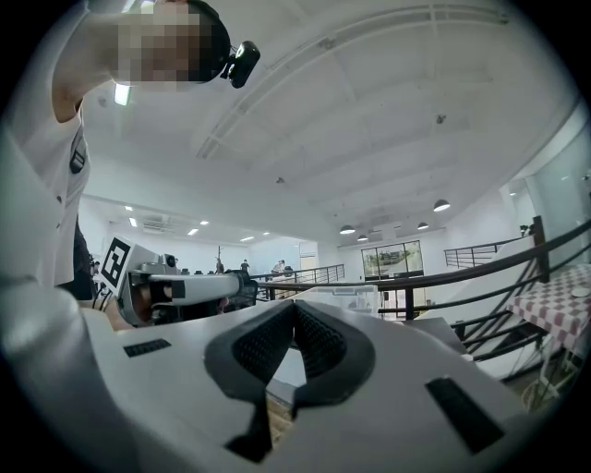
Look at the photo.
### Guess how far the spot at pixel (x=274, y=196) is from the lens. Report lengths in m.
3.95

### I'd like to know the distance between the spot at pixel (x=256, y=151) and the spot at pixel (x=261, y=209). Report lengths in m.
1.47

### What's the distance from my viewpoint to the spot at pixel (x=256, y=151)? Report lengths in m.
2.71

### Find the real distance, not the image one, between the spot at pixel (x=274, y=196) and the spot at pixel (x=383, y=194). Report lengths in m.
3.87

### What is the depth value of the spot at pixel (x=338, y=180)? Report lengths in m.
3.98

